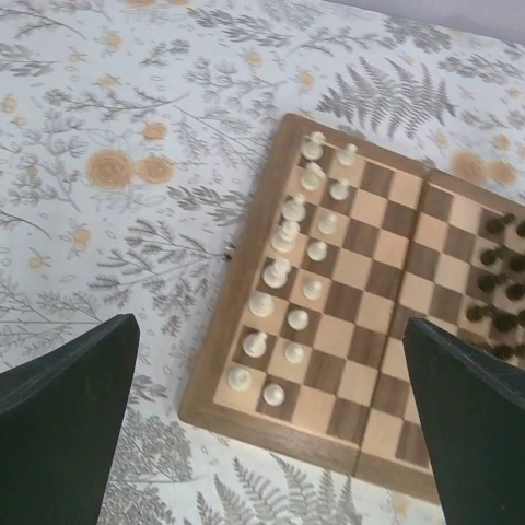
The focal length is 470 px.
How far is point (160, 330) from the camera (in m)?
0.391
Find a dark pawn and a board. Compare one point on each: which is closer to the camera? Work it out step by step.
Dark pawn: at (498, 223), depth ≈ 43.7 cm
Board: at (347, 387), depth ≈ 38.1 cm
Compare the depths: 38.1 < 43.7
Closer to the camera: board
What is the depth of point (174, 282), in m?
0.404
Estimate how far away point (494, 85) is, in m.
0.532
